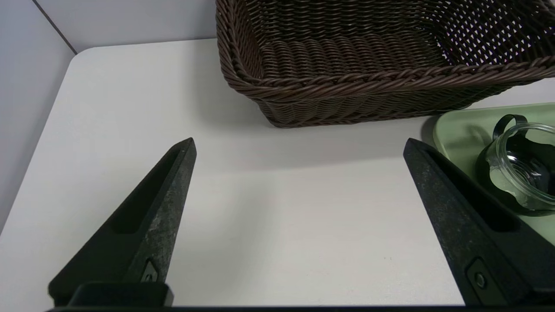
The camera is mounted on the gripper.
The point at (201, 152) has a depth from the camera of 11.6 inches.
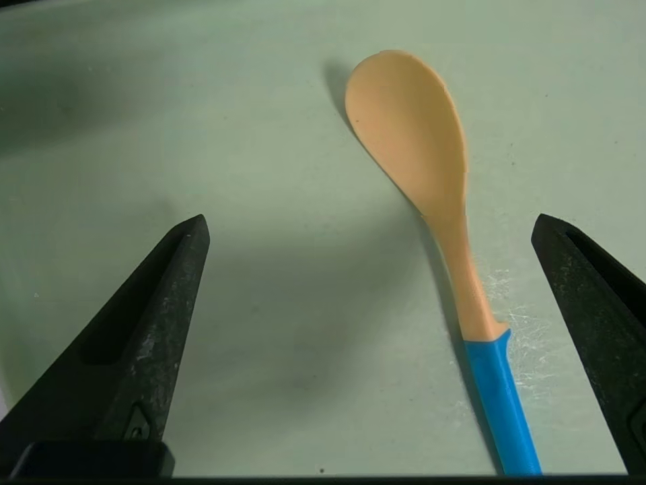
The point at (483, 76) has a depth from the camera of 6.4 inches.
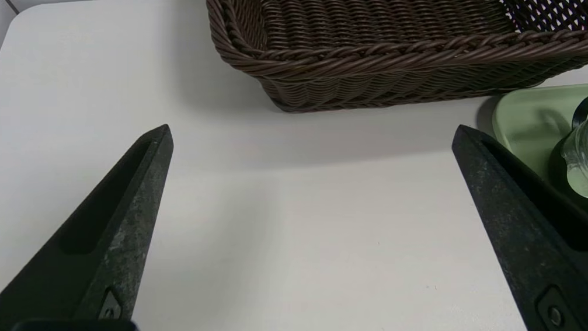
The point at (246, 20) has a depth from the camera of 10.9 inches.
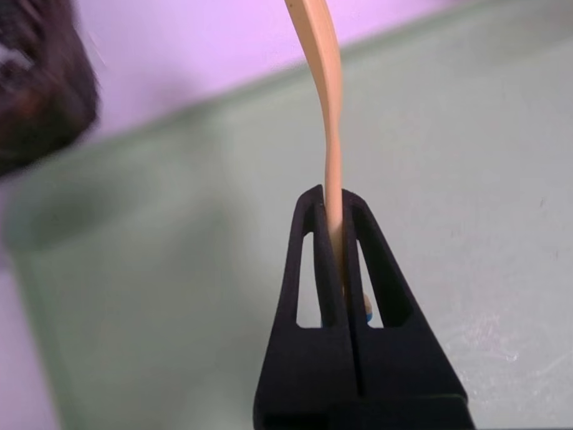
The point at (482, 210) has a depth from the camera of 8.3 inches.
